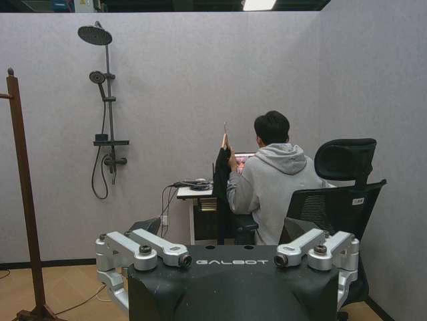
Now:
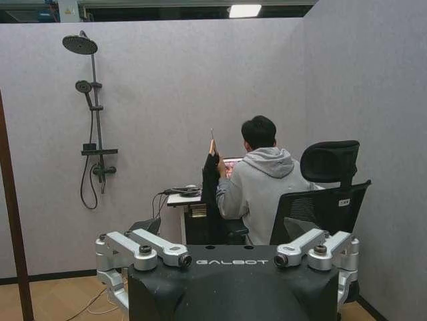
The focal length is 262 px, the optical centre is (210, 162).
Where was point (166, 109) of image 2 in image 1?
[178, 102]
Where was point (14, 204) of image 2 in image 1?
[29, 191]
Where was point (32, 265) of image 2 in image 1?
[44, 251]
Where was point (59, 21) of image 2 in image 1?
[73, 11]
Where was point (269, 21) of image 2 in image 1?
[285, 15]
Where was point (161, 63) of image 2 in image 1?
[174, 56]
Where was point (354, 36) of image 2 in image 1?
[374, 31]
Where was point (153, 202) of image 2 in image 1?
[163, 194]
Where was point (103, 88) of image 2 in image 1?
[116, 79]
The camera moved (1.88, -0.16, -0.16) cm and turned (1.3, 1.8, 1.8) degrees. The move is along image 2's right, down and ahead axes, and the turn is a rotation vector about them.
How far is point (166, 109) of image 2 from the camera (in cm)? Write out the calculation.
In image 1: (178, 102)
Lens distortion: small
Without the rotation = (178, 102) rotated by (-1.3, -1.8, -1.8) degrees = (168, 109)
Disparity in x = 168 - 166 = 2 px, too small to triangulate
Depth by eye ≈ 227.7 cm
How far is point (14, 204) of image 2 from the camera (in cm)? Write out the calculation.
In image 1: (29, 191)
Lens distortion: small
Without the rotation = (29, 191) rotated by (-1.3, -1.8, -1.8) degrees = (17, 204)
Disparity in x = 17 - 14 = 3 px, too small to triangulate
Depth by eye ≈ 145.9 cm
